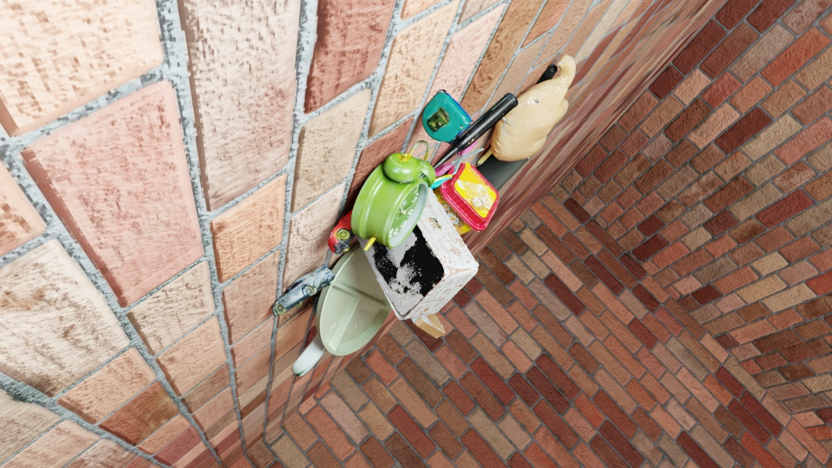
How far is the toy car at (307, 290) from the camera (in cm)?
93.7
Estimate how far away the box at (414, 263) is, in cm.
95.7
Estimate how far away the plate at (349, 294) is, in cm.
108.5
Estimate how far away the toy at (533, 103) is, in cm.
106.2
